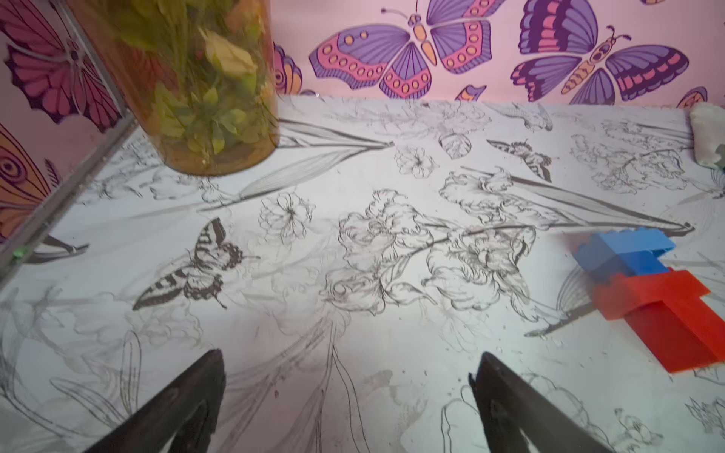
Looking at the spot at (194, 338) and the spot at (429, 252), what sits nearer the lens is the spot at (194, 338).
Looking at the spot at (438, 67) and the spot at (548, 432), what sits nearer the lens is the spot at (548, 432).
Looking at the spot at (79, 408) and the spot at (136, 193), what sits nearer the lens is the spot at (79, 408).
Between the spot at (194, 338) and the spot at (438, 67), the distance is 49.3 cm.
